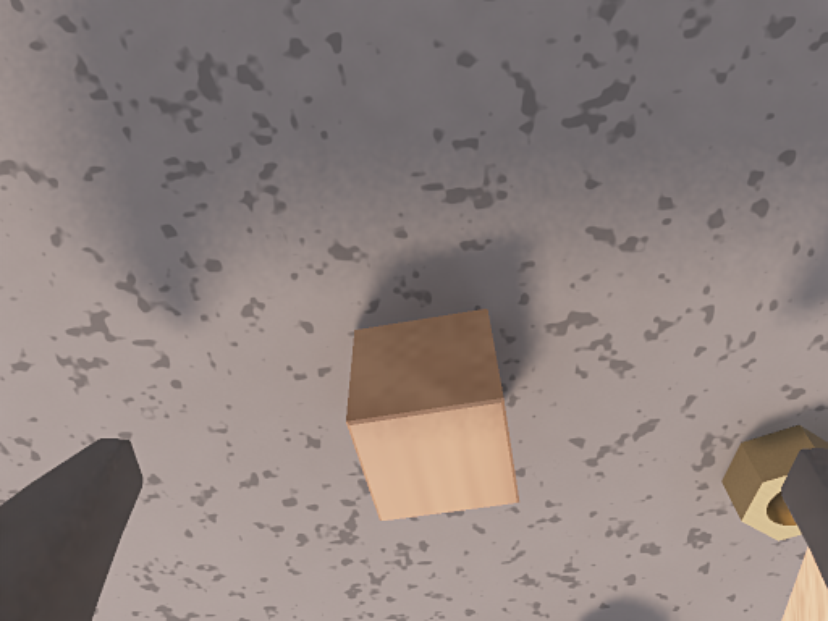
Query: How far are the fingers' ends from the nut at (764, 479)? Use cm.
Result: 6.3 centimetres.
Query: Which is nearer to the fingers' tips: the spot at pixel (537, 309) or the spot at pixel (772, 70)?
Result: The spot at pixel (537, 309).
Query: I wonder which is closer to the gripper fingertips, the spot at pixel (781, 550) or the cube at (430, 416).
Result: The cube at (430, 416).
